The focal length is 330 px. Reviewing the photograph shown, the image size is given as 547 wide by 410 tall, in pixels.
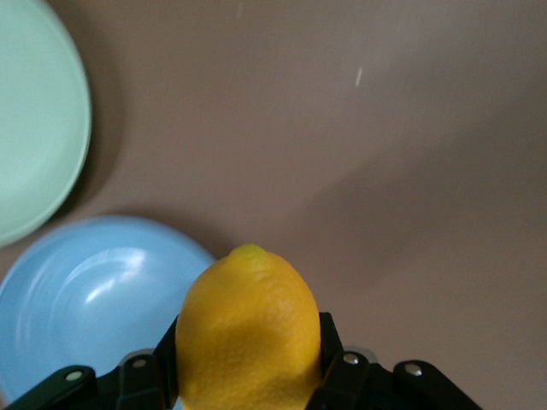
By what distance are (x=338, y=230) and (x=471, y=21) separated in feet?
0.593

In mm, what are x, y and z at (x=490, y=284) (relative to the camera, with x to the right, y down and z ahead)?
(173, 63, 264)

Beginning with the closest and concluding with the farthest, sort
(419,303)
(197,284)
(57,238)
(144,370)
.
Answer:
(144,370) → (197,284) → (57,238) → (419,303)

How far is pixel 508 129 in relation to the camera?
24.8cm

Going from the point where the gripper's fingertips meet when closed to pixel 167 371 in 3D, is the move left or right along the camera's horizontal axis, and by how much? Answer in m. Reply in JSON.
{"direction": "left", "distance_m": 0.028}

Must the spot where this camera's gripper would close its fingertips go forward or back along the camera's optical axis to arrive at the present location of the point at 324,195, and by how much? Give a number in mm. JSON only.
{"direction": "forward", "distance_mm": 93}

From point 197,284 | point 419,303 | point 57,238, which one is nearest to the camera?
point 197,284

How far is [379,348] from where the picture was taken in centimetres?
27.2

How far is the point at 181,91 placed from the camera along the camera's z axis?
249mm

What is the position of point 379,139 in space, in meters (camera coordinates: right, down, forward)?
(0.079, -0.051, 0.251)

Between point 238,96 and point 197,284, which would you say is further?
point 238,96

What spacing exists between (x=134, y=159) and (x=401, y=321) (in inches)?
9.82

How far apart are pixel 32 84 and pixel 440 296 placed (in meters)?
0.352

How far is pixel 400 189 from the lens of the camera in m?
0.255

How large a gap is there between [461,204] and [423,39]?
12.8 cm

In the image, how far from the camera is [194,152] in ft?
0.834

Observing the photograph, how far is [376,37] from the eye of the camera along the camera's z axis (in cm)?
24.2

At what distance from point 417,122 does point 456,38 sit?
0.066 m

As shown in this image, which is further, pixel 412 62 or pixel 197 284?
pixel 412 62

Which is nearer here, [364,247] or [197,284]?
[197,284]

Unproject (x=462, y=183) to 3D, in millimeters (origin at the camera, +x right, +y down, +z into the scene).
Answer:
(145, -18, 254)

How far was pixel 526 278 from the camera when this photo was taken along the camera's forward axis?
0.263m

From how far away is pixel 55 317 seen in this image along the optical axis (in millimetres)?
258

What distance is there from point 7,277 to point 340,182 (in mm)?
257

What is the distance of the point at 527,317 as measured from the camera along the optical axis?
0.267 m

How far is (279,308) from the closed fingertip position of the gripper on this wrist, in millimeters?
54

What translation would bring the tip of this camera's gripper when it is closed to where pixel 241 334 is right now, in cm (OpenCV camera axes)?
(-0.1, -1.7, -5.3)
